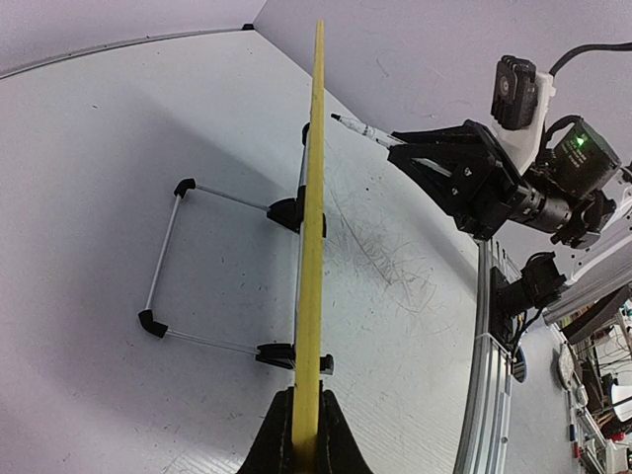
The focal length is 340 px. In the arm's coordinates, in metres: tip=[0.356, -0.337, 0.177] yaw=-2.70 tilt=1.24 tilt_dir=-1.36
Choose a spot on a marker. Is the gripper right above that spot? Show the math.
Marker: at (373, 133)
Spot straight below the gripper: (178, 434)
Offset right in the image ≈ 0.062 m
Offset up in the image ≈ 0.199 m
Image right, in the arm's axes = (cos(yaw), sin(yaw)) = (cos(-2.70), sin(-2.70)) = (-0.904, -0.427)
Image up, in the arm's axes = (-sin(yaw), cos(yaw)) = (0.427, -0.904)
Move = offset right × image right + offset up × image up = 0.062 × (-0.904, -0.427) + 0.199 × (0.427, -0.904) = (0.029, -0.206) m
Target = tip + move = (0.356, -0.337) + (0.029, -0.206) = (0.385, -0.543) m
Length of the move = √(0.029² + (-0.206)²) = 0.208 m
Lined up (within 0.02 m)? 0.208 ≥ 0.02, so no
